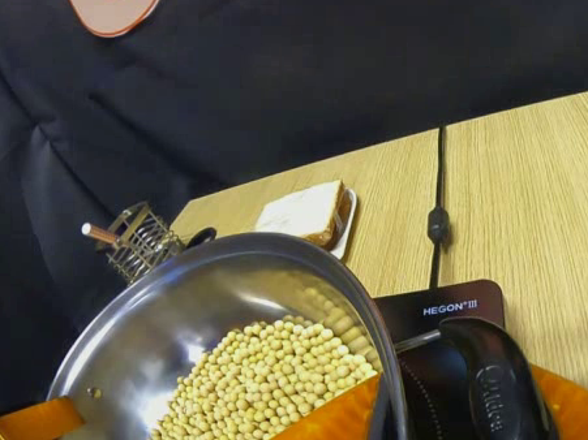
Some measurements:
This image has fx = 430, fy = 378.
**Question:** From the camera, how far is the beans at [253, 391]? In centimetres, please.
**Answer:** around 22cm

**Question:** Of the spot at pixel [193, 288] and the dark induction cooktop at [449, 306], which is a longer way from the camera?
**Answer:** the spot at pixel [193, 288]

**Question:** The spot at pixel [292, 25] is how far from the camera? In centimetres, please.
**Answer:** around 50cm

